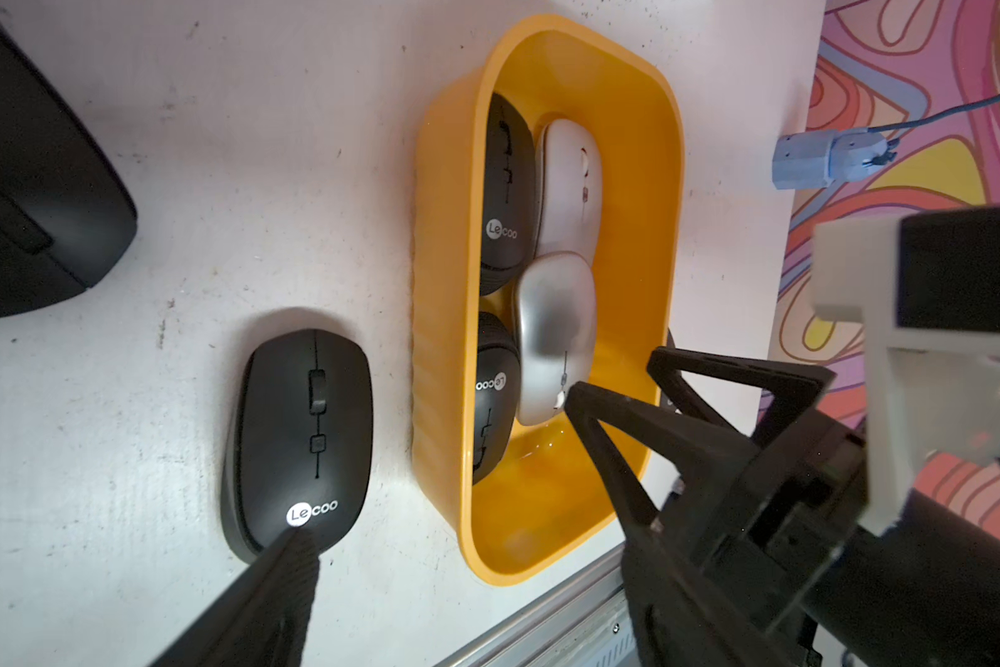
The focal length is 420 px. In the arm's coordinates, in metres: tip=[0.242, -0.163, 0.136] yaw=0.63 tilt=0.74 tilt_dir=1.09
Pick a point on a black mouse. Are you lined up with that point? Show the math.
Black mouse: pixel (299, 453)
Spot straight below the gripper: (310, 416)
Error right in the image ≈ -0.006 m
Error up in the image ≈ -0.013 m
Image right, in the arm's axes = (cos(yaw), sin(yaw)) = (cos(0.63), sin(0.63)) = (0.808, 0.589)
Image up, in the arm's axes = (-sin(yaw), cos(yaw)) = (-0.589, 0.808)
Move = error right × image right + error up × image up = -0.006 × (0.808, 0.589) + (-0.013) × (-0.589, 0.808) = (0.003, -0.014) m
Target = tip + move = (0.242, -0.163) + (0.003, -0.014) = (0.245, -0.177) m
Length of the move = √(0.003² + (-0.014)²) = 0.014 m
Lined up (within 0.02 m)? 0.014 < 0.02, so yes
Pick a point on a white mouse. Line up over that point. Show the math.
White mouse: pixel (567, 152)
Spot straight below the gripper: (310, 416)
Error right in the image ≈ 0.155 m
Error up in the image ≈ 0.112 m
Image right, in the arm's axes = (cos(yaw), sin(yaw)) = (cos(0.63), sin(0.63)) = (0.808, 0.589)
Image up, in the arm's axes = (-sin(yaw), cos(yaw)) = (-0.589, 0.808)
Move = error right × image right + error up × image up = 0.155 × (0.808, 0.589) + 0.112 × (-0.589, 0.808) = (0.059, 0.182) m
Target = tip + move = (0.242, -0.163) + (0.059, 0.182) = (0.301, 0.019) m
Length of the move = √(0.059² + 0.182²) = 0.191 m
Already lined up (within 0.02 m)? 0.191 ≥ 0.02, so no
